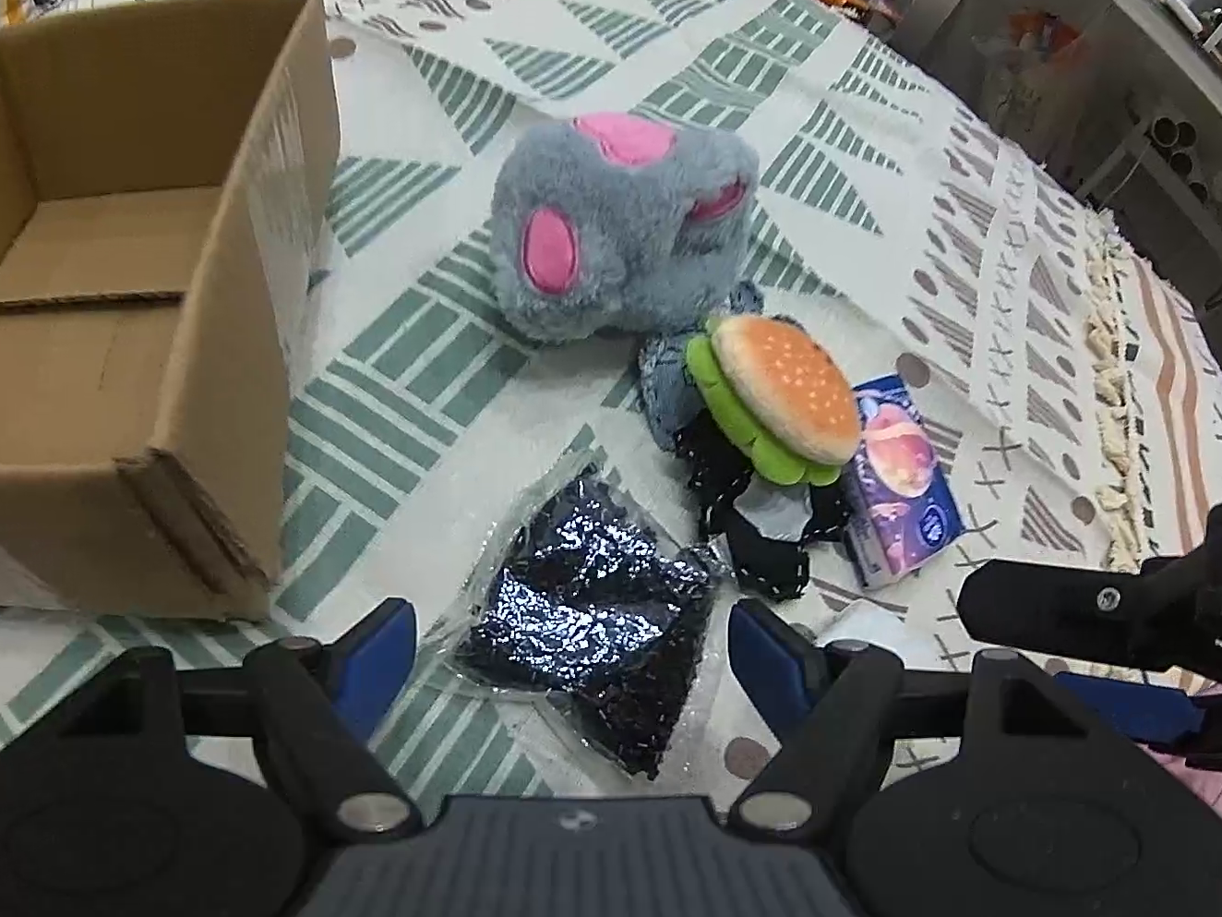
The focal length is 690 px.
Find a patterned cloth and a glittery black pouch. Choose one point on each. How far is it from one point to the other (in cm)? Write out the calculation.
Patterned cloth: at (487, 4), depth ≈ 37.8 cm
Glittery black pouch: at (590, 612), depth ≈ 17.6 cm
Offset across the image ≈ 33.6 cm
Depth offset = 37.8 − 17.6 = 20.2 cm
Distance = √(offset across the image² + depth offset²) = √(33.6² + 20.2²) = 39.2 cm
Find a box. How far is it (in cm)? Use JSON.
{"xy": [77, 249], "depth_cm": 22.2}
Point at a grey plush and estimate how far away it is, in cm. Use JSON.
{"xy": [656, 266], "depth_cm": 20.8}
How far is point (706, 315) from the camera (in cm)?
24.2
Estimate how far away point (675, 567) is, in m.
0.185
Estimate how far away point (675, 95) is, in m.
0.363
